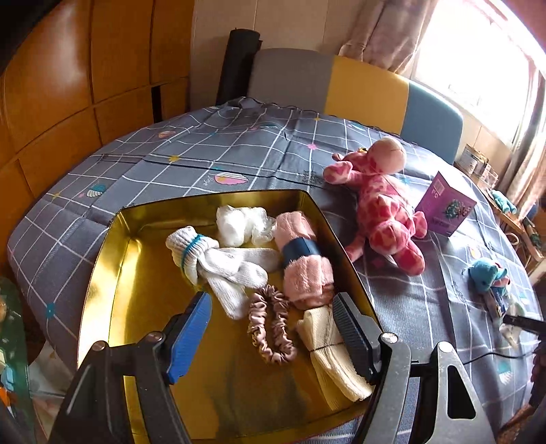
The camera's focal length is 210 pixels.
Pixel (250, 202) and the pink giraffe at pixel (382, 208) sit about 18 cm from each other.
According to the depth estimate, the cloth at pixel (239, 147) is 49 cm from the camera.
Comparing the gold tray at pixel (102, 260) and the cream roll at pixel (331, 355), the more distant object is the gold tray.
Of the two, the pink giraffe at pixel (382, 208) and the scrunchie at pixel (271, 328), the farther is the pink giraffe.
